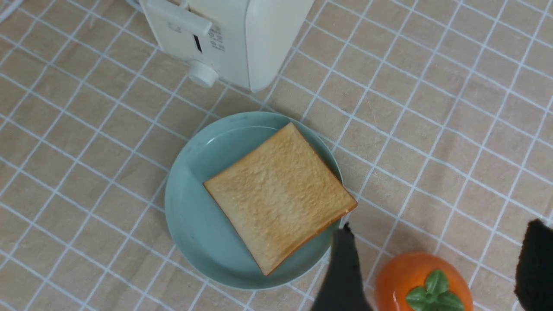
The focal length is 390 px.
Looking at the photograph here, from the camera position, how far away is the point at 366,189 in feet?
1.41

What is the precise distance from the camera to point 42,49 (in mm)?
477

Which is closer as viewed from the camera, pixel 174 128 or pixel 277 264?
pixel 277 264

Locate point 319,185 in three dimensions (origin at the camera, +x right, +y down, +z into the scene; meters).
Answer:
(0.035, 0.023, 0.399)

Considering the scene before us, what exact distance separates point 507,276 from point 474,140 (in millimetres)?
148

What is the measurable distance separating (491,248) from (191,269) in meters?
0.32

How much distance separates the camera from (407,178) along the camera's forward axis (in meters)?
0.43

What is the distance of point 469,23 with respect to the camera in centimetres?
48.1

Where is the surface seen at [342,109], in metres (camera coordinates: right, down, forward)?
(0.067, -0.061, 0.454)

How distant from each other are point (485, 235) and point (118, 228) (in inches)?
15.42

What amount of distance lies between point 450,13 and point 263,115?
26.9cm

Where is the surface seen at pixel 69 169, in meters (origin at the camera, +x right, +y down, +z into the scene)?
(-0.240, 0.008, 0.439)

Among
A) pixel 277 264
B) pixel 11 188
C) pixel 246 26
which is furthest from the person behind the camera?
pixel 11 188

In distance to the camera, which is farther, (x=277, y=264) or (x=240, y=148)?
(x=240, y=148)

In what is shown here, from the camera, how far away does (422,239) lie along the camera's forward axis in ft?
1.37

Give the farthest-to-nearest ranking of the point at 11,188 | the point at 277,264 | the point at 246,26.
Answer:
the point at 11,188 > the point at 277,264 > the point at 246,26

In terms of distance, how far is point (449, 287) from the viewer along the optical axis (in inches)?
13.82

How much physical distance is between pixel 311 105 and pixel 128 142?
0.21m

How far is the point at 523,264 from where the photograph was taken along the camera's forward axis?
0.348 ft

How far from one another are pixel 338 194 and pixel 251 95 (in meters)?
0.16

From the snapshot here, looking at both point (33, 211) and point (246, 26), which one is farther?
point (33, 211)

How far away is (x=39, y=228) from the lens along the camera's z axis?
423 mm

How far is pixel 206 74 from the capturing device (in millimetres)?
404
